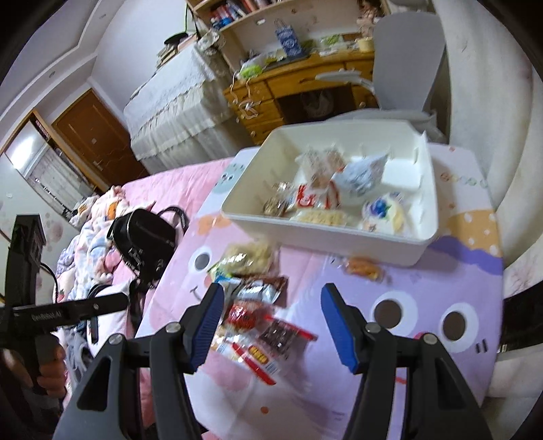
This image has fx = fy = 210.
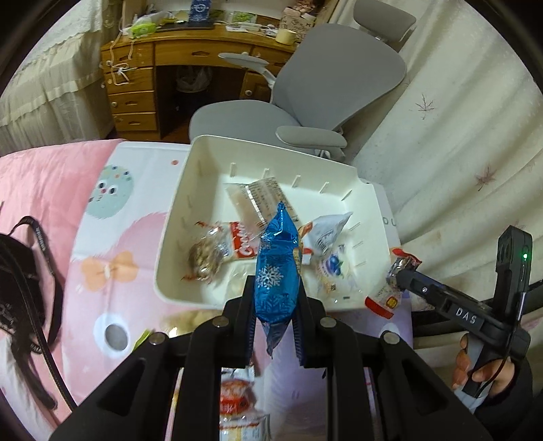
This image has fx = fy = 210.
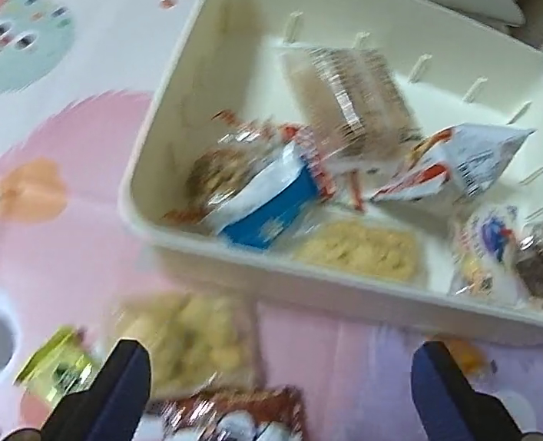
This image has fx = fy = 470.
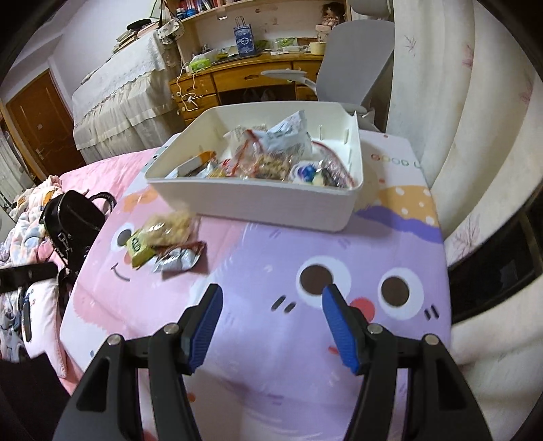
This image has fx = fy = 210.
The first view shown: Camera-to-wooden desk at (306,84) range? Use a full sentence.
The camera is separated from the wooden desk at (306,84) by 38.1 in.
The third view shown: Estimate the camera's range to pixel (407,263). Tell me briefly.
The distance between the lens and pixel (407,263) is 11.9 in.
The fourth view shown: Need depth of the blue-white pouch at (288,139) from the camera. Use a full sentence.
The blue-white pouch at (288,139) is at a depth of 11.6 in.
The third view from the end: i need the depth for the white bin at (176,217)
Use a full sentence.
The range from the camera to the white bin at (176,217) is 10.0 in.
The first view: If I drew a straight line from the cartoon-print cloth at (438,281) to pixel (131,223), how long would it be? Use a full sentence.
In the real scene, the cartoon-print cloth at (438,281) and pixel (131,223) are separated by 31.8 in, point to point.
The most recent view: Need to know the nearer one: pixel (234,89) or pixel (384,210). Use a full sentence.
Between pixel (234,89) and pixel (384,210), the one closer to the camera is pixel (384,210).
